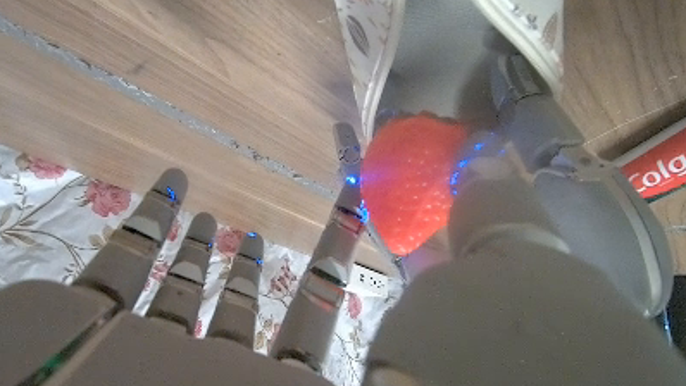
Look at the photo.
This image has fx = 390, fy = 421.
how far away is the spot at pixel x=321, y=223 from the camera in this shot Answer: The spot at pixel x=321, y=223 has a depth from the camera of 57.9cm.
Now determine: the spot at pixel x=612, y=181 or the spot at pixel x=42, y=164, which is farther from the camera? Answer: When the spot at pixel x=612, y=181 and the spot at pixel x=42, y=164 are compared by camera distance, the farther is the spot at pixel x=42, y=164.
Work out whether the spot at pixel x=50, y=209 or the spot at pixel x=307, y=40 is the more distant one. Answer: Of the pair the spot at pixel x=50, y=209 and the spot at pixel x=307, y=40, the one farther out is the spot at pixel x=50, y=209.
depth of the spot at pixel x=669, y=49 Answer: The distance between the lens and the spot at pixel x=669, y=49 is 24.7cm.
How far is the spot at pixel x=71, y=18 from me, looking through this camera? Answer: The spot at pixel x=71, y=18 sits 23.3cm from the camera.
